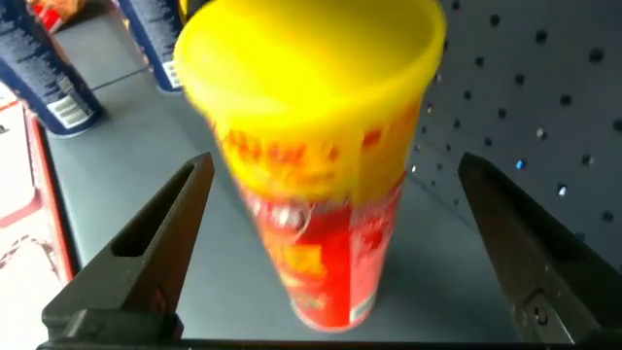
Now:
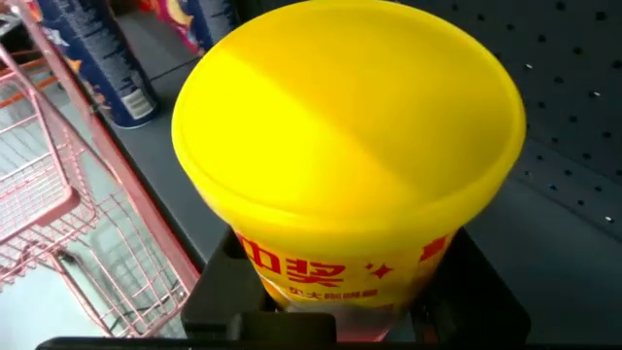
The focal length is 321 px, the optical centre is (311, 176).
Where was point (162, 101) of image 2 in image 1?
[104, 109]
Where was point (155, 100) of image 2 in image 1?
[92, 108]
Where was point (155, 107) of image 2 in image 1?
[92, 115]
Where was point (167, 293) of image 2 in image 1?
hidden
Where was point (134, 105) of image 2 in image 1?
[64, 113]
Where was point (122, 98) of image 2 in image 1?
[49, 105]
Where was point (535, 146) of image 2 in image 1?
hidden
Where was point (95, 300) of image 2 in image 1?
hidden
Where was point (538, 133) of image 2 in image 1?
hidden
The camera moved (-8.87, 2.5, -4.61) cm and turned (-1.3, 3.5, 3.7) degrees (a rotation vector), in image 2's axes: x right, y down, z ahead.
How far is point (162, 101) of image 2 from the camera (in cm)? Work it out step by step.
Match in image 1: (104, 109)
Lens distortion: small
Without the rotation = (104, 109) rotated by (1.3, -3.5, -3.7) degrees = (70, 113)
Disparity in x = 70 - 162 = -92 px
Pixels from centre = 70 - 311 = -241 px
Depth = (focal length * move right - pixels from centre * move ahead) / disparity = (321 * (-8.87) - (-241) * (-4.61)) / (-92) = (-2847.27 - 1111.01) / (-92) = -3958.28 / (-92) = 43.0 cm
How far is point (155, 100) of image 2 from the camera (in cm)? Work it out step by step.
Match in image 1: (92, 108)
Lens distortion: small
Without the rotation = (92, 108) rotated by (1.3, -3.5, -3.7) degrees = (56, 113)
Disparity in x = 56 - 155 = -99 px
Pixels from centre = 56 - 311 = -255 px
Depth = (focal length * move right - pixels from centre * move ahead) / disparity = (321 * (-8.87) - (-255) * (-4.61)) / (-99) = (-2847.27 - 1175.55) / (-99) = -4022.82 / (-99) = 40.6 cm
